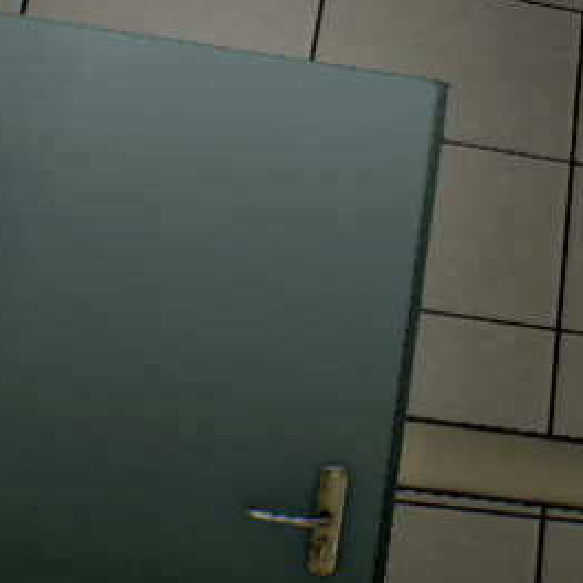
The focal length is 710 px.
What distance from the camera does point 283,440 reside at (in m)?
1.79

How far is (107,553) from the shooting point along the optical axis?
182cm

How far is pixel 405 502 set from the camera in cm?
199

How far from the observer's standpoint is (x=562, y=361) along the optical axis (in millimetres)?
1991

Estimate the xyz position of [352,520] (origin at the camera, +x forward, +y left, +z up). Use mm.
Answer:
(1776, -155, -502)

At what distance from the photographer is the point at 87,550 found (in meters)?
1.83

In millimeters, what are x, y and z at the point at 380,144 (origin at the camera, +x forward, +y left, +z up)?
(1774, -233, 381)

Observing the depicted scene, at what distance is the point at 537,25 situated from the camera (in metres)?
1.98

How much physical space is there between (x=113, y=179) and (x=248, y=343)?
53cm

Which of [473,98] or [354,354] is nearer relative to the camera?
[354,354]

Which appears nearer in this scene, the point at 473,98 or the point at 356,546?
the point at 356,546

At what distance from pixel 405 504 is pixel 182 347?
723 millimetres

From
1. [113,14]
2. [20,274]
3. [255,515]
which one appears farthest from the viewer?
[113,14]

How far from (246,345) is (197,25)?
0.92m

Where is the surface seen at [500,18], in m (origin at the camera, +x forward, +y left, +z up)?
(1.98, -0.64, 0.83)

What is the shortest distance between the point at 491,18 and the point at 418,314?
3.06ft

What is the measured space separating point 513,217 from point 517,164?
0.16m

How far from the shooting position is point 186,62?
1.82 metres

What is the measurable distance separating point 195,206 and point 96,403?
503mm

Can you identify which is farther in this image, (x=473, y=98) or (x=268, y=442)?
(x=473, y=98)

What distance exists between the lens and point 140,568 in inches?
71.5

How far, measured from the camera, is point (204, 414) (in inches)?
71.1

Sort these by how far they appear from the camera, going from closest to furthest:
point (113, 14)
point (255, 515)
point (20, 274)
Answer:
point (255, 515) → point (20, 274) → point (113, 14)
